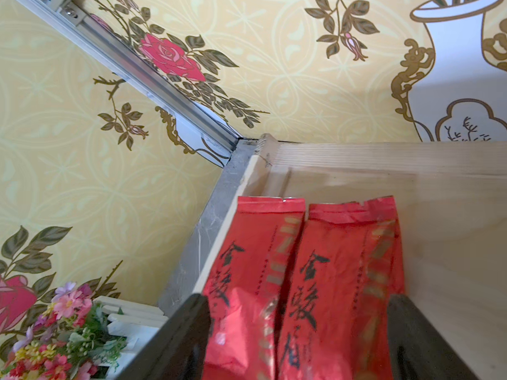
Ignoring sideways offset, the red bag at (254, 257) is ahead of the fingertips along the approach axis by 6 cm.
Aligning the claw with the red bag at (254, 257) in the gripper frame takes 2 cm to the left and 4 cm down.
